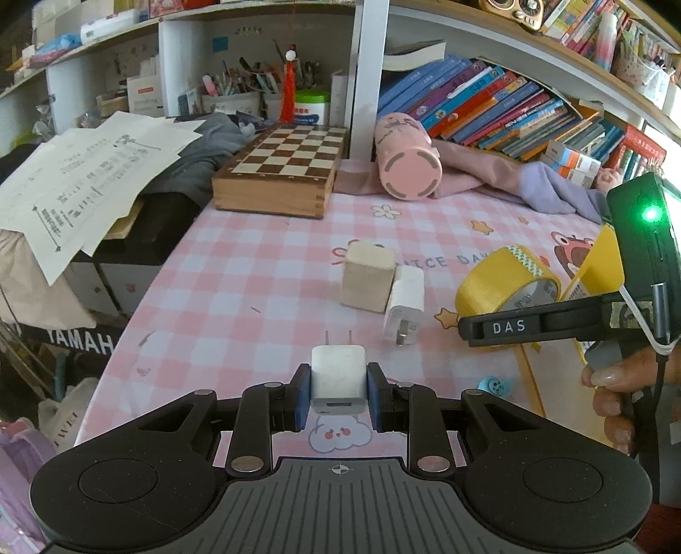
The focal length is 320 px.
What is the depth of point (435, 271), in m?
0.339
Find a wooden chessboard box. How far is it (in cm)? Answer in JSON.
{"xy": [281, 171], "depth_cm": 37.6}
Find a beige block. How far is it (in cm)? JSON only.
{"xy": [368, 277], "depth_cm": 26.0}
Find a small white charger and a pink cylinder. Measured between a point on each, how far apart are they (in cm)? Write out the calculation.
Small white charger: at (339, 375), depth ≈ 13.1 cm
Pink cylinder: at (409, 160), depth ≈ 39.4 cm
Difference across the image ≈ 23.2 cm
Depth difference = 39.4 − 13.1 = 26.3 cm
Distance = √(difference across the image² + depth difference²) = √(23.2² + 26.3²) = 35.1 cm
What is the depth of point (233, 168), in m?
0.378
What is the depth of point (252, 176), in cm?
36.0
